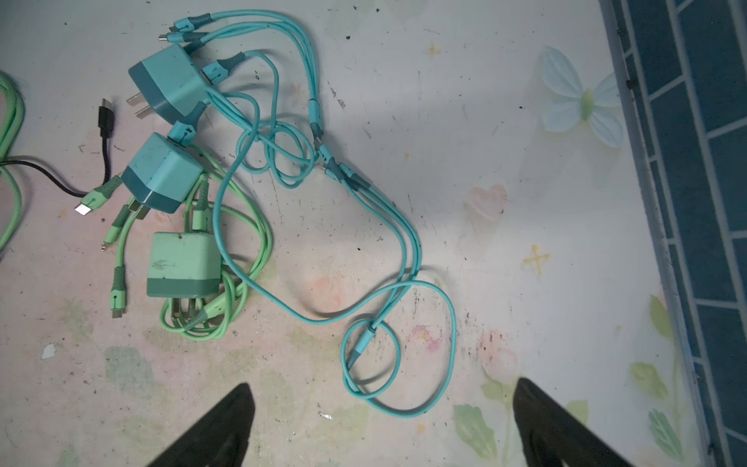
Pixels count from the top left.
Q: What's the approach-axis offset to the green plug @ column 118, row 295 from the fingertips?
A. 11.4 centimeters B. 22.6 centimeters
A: A
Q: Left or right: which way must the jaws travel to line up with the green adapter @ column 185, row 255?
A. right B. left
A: B
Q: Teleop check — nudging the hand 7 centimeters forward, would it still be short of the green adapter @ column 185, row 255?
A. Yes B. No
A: A
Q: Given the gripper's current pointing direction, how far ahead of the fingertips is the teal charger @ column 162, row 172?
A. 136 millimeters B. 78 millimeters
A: A
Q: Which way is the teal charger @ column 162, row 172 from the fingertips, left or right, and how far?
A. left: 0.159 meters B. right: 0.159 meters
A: A
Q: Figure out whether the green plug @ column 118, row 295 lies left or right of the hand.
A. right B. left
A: B
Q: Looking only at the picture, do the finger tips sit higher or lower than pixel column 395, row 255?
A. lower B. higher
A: A
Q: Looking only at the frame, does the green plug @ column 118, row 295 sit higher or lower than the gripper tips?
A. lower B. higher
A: B
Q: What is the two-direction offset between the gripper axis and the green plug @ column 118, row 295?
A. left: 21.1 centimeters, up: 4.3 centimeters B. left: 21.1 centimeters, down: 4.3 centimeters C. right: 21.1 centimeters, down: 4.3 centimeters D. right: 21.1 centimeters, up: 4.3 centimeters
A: B
